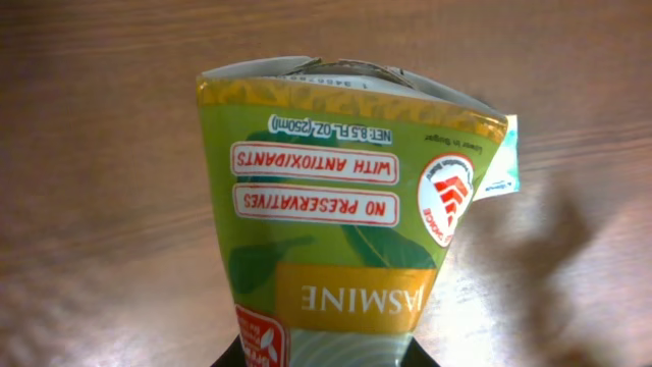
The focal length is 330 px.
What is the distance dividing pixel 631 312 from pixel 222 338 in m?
0.500

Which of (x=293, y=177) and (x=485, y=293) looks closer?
(x=293, y=177)

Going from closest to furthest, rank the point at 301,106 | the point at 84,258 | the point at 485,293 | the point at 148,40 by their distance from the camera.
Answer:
the point at 301,106, the point at 148,40, the point at 84,258, the point at 485,293

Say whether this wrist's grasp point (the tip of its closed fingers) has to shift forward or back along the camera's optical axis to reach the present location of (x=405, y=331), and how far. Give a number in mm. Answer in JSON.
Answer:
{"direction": "back", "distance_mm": 30}

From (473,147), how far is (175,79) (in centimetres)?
27.4

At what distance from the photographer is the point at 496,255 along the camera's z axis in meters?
0.366

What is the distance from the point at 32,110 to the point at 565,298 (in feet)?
1.898

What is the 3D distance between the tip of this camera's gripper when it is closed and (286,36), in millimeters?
253

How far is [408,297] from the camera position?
6.5 cm

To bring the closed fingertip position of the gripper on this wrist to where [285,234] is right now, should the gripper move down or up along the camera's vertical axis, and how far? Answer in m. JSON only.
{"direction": "up", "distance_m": 0.024}

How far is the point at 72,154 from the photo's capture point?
27.7 centimetres

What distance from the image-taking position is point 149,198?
29.4cm

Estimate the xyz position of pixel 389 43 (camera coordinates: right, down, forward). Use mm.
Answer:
(57, -129, 301)

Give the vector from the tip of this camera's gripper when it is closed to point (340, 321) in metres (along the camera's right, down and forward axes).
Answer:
(0.004, -0.008, -0.032)

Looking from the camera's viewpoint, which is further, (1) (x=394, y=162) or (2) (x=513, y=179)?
(2) (x=513, y=179)

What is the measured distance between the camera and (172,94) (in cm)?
28.0

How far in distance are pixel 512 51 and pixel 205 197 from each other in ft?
1.072

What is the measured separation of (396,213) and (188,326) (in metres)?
0.329

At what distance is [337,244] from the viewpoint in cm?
6.3

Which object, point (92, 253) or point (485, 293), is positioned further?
point (485, 293)

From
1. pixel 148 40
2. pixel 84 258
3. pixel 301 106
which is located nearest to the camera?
pixel 301 106

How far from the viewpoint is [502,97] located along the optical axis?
32.9 centimetres

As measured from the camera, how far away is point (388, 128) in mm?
64

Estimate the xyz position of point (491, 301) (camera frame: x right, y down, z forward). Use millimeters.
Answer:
(189, 135, 378)

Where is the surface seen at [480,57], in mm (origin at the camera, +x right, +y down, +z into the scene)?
(148, -122, 318)

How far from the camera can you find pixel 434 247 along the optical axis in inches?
2.69

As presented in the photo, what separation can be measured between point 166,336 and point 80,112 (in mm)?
221
